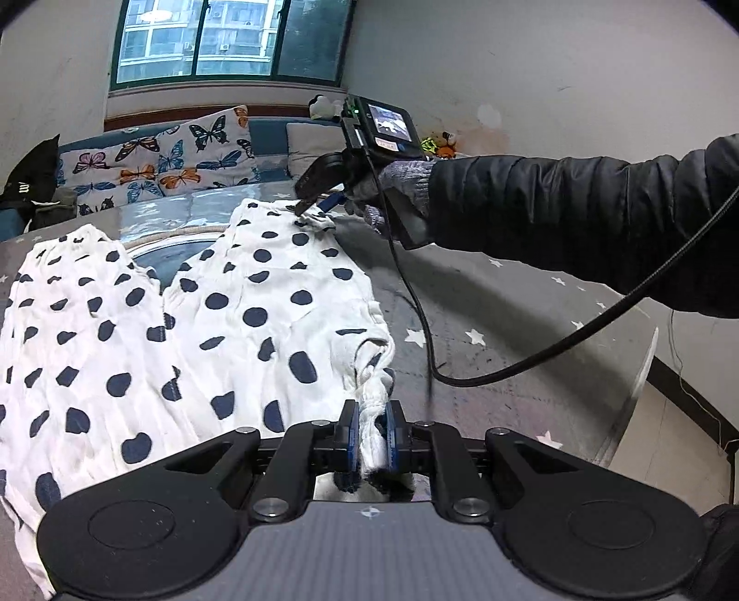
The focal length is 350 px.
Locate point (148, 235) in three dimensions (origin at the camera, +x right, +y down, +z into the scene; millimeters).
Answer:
(-291, -116, 371)

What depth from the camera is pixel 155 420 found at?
16.1 cm

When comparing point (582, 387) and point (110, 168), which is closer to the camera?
point (582, 387)

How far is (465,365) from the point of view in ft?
0.869

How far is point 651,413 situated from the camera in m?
1.268

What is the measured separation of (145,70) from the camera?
1594mm

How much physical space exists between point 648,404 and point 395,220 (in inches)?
72.55

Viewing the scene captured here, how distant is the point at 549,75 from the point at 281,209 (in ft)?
5.986

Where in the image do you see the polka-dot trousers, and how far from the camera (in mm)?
[222,324], 243 mm

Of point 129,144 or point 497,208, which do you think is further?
point 129,144

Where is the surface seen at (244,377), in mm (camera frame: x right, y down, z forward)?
(-79, 34, 204)

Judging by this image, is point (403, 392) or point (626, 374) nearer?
point (403, 392)

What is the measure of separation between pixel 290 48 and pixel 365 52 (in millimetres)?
642

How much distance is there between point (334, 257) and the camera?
14.11 inches

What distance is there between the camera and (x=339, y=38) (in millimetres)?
2294

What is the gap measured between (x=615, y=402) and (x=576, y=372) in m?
0.050

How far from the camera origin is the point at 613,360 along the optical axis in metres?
0.306

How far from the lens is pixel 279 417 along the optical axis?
0.184m
